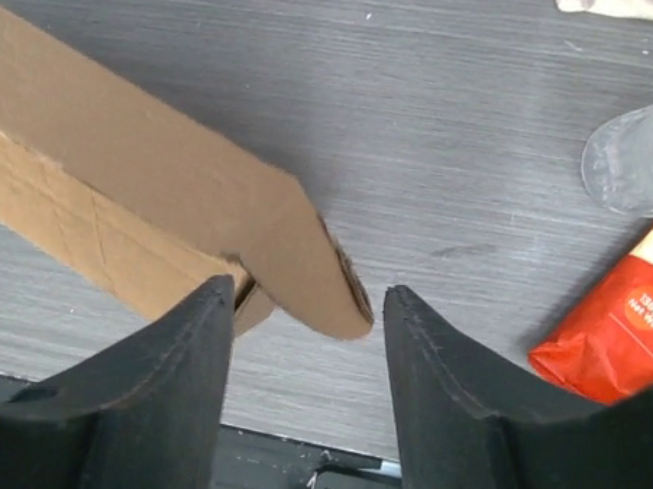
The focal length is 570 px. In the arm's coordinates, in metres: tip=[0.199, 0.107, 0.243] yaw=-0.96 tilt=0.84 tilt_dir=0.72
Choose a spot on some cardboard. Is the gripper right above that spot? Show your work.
Cardboard: at (123, 188)
Going straight down, the gripper lands at: (355, 239)
Gap right in the picture ~ -0.065 m
Gap up in the picture ~ 0.028 m
Picture right, in the arm's axes = (cos(yaw), sin(yaw)) = (cos(-0.96), sin(-0.96)) = (0.574, -0.819)
Picture up, in the arm's axes = (-sin(yaw), cos(yaw)) = (0.819, 0.574)
Move = gap right * picture right + gap up * picture up = -0.065 * (0.574, -0.819) + 0.028 * (0.819, 0.574) = (-0.014, 0.069) m
Goal = tip + move = (0.199, 0.107) + (-0.014, 0.069) = (0.185, 0.176) m
Length of the move = sqrt((-0.014)**2 + 0.069**2) = 0.070 m
Lined up (within 0.02 m)? 0.070 >= 0.02, so no
